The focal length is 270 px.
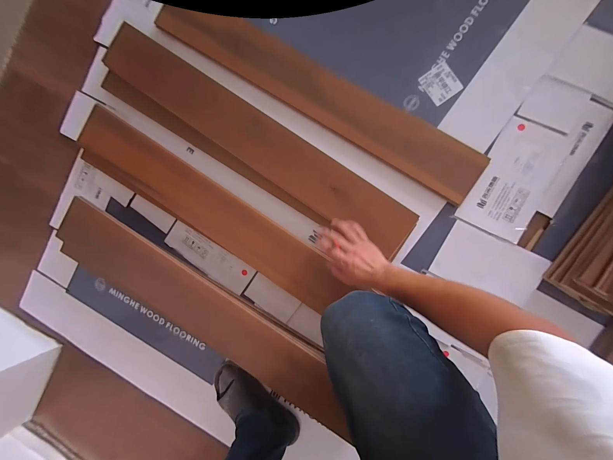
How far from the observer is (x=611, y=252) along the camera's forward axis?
0.526 metres

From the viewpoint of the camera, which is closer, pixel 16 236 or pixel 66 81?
pixel 66 81

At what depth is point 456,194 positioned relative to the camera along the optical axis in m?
0.627

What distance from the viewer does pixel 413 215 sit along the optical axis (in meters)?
0.623

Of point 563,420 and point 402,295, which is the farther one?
point 402,295

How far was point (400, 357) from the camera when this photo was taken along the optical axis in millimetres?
368

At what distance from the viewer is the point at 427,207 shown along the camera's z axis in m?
0.646

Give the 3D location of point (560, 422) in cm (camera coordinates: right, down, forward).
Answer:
(17.1, 12.9, 18.1)

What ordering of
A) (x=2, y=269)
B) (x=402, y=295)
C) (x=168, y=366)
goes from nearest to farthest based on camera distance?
1. (x=402, y=295)
2. (x=168, y=366)
3. (x=2, y=269)

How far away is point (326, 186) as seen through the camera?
0.646m

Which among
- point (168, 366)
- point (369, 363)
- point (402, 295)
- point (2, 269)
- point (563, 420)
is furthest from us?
point (2, 269)

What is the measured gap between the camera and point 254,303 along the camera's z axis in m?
0.716

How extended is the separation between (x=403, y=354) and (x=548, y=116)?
0.664 meters

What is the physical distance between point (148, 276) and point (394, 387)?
1.788 ft

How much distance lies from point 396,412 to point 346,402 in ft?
0.265

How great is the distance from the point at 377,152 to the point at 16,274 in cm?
128.9

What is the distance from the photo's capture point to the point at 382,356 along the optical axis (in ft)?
1.217

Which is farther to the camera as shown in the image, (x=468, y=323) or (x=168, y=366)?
(x=168, y=366)

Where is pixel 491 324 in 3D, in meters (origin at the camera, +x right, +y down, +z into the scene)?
(0.264, 0.134, 0.384)

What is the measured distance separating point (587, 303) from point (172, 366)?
3.375 feet

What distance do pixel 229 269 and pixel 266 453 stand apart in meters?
0.416

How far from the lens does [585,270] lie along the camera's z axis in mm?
543

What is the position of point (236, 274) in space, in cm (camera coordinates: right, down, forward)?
(-18.8, 11.9, 72.3)
